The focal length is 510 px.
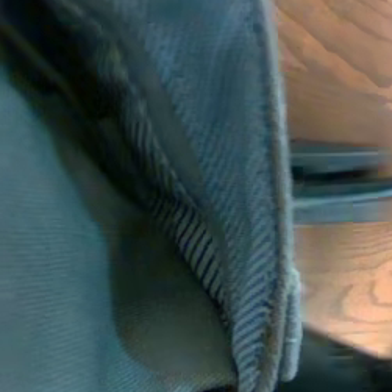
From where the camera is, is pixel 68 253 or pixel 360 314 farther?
pixel 360 314

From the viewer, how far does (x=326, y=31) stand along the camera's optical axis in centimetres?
36.5

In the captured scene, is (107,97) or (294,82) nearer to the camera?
(107,97)

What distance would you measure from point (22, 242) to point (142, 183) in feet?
0.162

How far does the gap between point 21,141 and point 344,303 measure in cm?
41.9

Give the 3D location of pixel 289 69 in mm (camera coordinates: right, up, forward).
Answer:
(64, 87, 348)

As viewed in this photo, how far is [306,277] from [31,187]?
1.017 ft

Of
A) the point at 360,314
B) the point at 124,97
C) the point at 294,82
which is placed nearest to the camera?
the point at 124,97

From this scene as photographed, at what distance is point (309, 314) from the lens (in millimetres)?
478

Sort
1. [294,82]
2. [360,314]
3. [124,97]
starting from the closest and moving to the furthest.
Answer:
[124,97]
[294,82]
[360,314]

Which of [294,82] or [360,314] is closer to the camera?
[294,82]

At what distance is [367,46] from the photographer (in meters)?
0.413

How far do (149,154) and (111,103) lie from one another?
0.031 m

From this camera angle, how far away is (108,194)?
8.12 inches

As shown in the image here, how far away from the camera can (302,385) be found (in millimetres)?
169

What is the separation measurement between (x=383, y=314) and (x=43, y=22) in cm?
56.0

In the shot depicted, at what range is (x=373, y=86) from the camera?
0.439 m

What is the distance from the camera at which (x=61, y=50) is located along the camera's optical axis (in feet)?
0.664

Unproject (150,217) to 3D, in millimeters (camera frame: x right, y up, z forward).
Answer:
(-17, -8, 191)

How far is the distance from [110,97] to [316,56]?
0.705ft

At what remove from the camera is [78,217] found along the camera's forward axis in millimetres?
199

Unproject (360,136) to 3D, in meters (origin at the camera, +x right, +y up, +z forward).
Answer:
(0.145, 0.052, 0.446)

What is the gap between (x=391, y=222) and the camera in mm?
555
